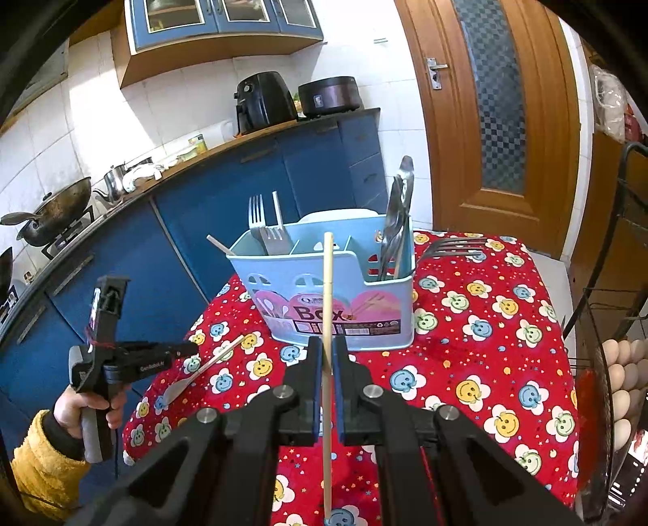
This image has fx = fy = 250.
Operator: Could you estimate how far the red flowered tablecloth @ (478, 356) is from the camera?
A. 23 cm
B. 46 cm
Robot: A
Operator: The metal fork @ (453, 247) farther than the spot at pixel (377, 264) by?
A. 22 cm
B. 12 cm
C. 7 cm
D. 4 cm
Robot: B
Operator: How far away from the viewer does the spot at pixel (220, 201) sit?
A. 127 cm
B. 35 cm
C. 67 cm
Robot: C
